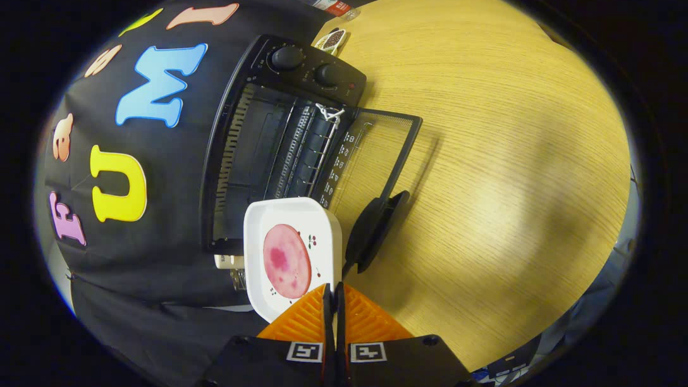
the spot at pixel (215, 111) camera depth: 50.7 cm
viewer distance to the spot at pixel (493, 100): 14.5 cm
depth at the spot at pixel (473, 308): 12.9 cm
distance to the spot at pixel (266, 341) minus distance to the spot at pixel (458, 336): -7.0 cm
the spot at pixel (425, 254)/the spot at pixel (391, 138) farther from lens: the spot at pixel (391, 138)
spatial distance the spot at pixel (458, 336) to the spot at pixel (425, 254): 11.4 cm
